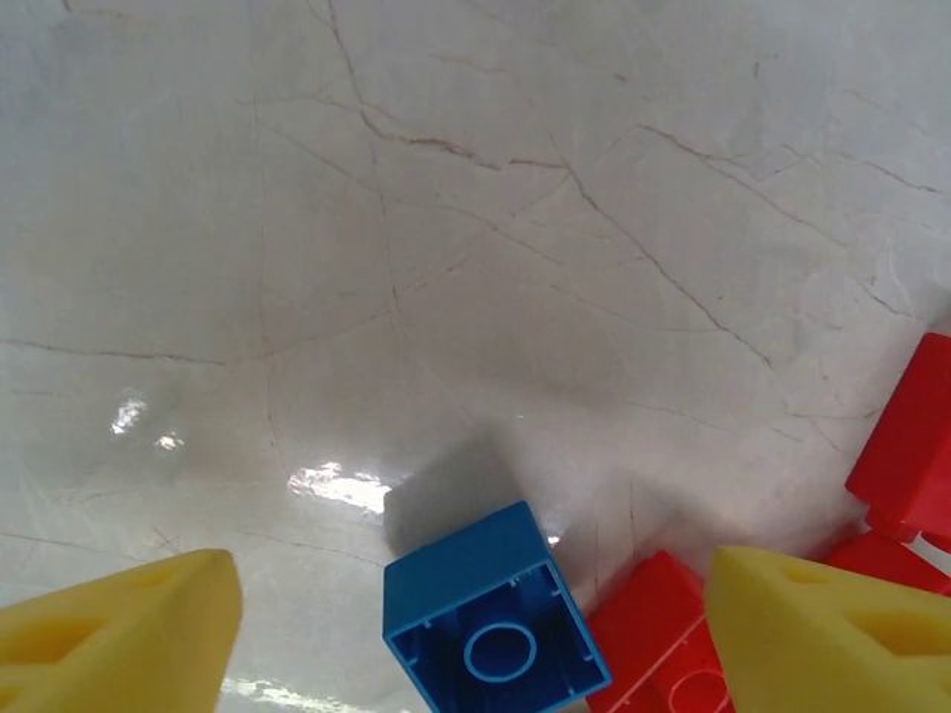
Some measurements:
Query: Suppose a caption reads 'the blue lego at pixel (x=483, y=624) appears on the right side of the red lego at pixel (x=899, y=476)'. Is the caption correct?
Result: no
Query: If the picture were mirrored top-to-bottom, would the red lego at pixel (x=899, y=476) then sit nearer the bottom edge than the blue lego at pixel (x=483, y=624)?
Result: yes
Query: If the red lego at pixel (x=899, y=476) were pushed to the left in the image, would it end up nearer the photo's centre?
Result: yes
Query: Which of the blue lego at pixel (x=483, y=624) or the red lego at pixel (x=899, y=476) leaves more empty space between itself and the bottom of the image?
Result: the red lego
